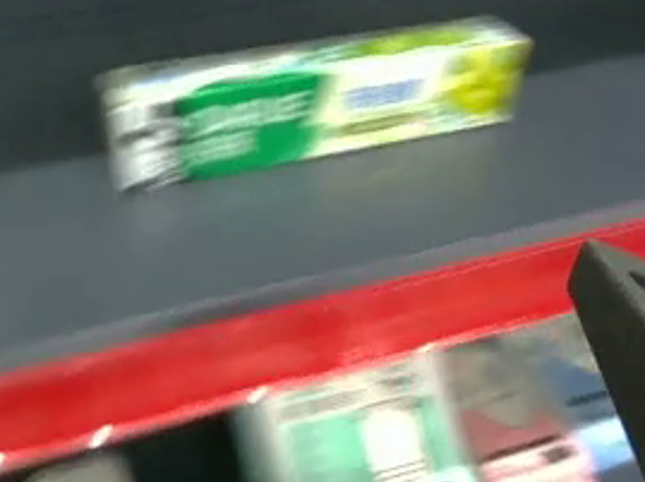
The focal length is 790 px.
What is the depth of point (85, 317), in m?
0.351
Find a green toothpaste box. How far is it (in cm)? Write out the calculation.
Location: (252, 109)
Edge pixels: (311, 45), (328, 154)
Span in the image = √((328 - 311)² + (154 - 45)²) = 110 px
True span ≈ 5.9 cm
Distance = focal length · true span / span in the image = 790 · 5.9 / 110 = 42.4 cm
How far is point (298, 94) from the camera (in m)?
0.413
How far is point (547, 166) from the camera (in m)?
0.425
